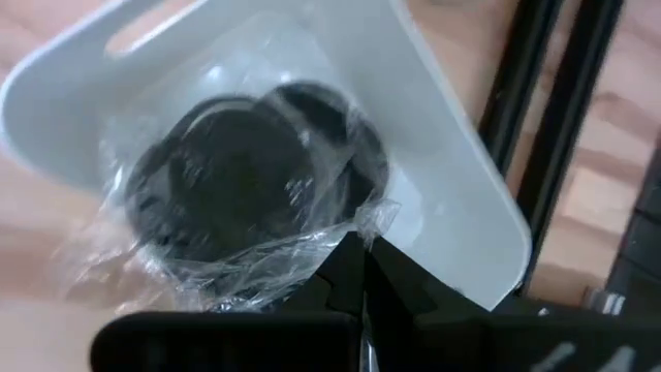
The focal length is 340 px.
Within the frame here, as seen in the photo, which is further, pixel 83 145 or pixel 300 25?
pixel 300 25

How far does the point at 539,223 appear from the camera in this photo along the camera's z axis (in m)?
0.25

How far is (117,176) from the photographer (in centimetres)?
17.8

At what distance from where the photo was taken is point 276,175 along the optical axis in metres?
0.17

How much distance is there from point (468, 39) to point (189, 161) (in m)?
0.20

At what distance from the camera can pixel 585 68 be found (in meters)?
0.25

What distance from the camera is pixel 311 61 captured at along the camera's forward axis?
0.20 metres

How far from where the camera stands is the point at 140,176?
16.3 centimetres

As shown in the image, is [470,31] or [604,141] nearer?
[470,31]

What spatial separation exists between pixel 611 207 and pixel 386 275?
33.2cm

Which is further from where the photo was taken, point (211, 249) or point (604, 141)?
point (604, 141)

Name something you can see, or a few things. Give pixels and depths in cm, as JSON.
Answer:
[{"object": "dark round tin", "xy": [249, 171], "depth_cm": 16.9}]

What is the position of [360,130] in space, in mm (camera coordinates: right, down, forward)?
(17, -33, 195)

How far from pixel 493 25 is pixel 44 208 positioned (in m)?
0.30

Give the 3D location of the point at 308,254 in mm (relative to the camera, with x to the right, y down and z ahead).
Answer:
(-10, 31, 154)

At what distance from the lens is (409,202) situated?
216mm

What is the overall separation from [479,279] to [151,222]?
0.17 metres

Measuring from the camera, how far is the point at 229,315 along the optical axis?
35 millimetres
